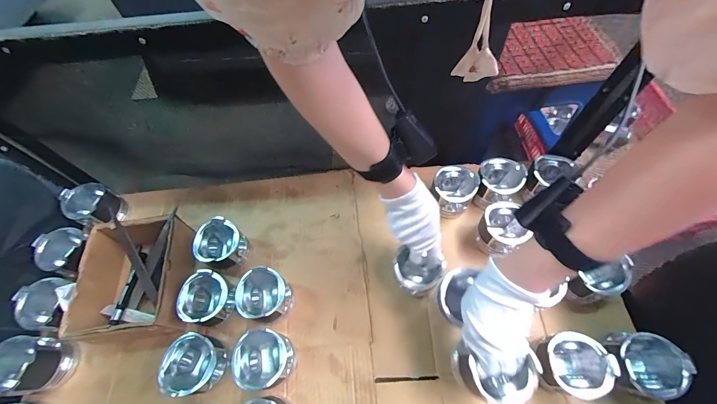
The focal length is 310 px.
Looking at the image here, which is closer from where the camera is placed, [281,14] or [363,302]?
[281,14]

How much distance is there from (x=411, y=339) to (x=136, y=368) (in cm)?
46.3

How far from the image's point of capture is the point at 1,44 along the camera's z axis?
0.385 metres

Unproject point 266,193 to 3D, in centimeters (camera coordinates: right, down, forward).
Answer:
(-20.4, -1.8, 68.5)

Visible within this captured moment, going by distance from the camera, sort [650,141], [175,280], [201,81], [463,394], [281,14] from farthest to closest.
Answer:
1. [201,81]
2. [175,280]
3. [463,394]
4. [650,141]
5. [281,14]

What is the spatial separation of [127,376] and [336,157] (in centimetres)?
54.8

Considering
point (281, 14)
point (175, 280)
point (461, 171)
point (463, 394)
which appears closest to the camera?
point (281, 14)

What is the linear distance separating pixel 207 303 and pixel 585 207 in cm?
56.9

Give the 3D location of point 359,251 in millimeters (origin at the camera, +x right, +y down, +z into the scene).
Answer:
(2, 97, 611)

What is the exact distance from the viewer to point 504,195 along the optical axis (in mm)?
593

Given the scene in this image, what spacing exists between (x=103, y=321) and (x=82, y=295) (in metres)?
0.066

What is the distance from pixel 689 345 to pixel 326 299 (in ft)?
1.955

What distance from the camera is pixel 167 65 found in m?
1.151

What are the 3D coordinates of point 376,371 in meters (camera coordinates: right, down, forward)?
(0.029, 0.279, 0.508)

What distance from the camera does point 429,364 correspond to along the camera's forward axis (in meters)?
0.514

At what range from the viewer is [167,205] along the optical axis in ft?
2.231

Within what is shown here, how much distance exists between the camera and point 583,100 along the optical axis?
651 millimetres

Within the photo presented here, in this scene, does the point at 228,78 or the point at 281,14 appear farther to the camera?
the point at 228,78

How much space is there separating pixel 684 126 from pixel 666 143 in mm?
14

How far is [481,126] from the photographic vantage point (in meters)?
0.639

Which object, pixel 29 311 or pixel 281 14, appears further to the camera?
pixel 29 311

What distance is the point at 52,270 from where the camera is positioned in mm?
534

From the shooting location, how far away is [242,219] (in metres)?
0.650
